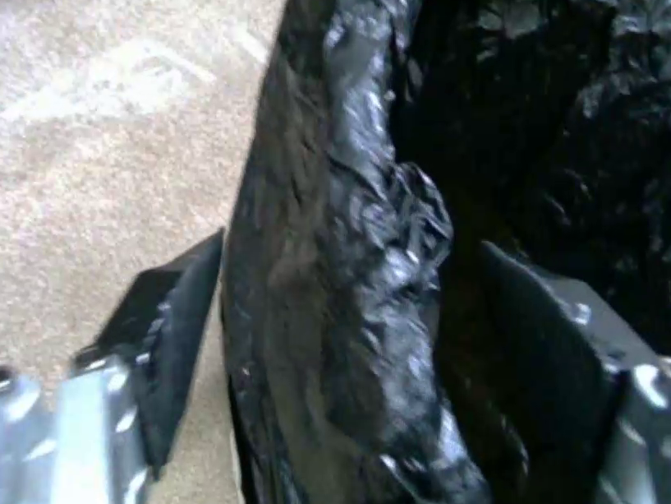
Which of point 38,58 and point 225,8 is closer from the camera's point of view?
point 38,58

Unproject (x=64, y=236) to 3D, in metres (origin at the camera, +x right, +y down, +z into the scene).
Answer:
(-0.210, -0.009, 0.300)

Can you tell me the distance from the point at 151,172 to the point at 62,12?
141 millimetres

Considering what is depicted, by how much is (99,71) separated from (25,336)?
18.6 cm

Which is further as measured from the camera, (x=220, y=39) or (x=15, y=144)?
(x=220, y=39)

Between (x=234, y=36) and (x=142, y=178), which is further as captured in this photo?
(x=234, y=36)

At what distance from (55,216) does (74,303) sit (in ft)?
0.18

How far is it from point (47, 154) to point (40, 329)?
0.11 metres

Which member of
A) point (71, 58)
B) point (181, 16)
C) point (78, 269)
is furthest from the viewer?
point (181, 16)

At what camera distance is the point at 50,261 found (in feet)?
0.95

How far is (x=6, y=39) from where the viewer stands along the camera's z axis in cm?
32.5

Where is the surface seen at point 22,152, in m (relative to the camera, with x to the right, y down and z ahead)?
(-0.249, -0.059, 0.306)

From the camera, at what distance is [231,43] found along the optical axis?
16.66 inches

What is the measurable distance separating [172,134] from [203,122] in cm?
3.1

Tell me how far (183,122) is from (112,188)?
81 mm

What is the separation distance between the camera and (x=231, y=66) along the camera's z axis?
0.41 meters

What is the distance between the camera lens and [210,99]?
0.39 m

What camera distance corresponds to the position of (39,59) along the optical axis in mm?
332

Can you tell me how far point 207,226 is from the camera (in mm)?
352

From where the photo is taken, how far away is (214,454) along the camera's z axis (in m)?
0.32

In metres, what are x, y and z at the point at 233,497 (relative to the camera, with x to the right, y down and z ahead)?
(-0.081, 0.147, 0.313)

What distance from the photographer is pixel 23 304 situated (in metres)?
0.28

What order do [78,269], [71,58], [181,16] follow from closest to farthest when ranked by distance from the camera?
[78,269] < [71,58] < [181,16]
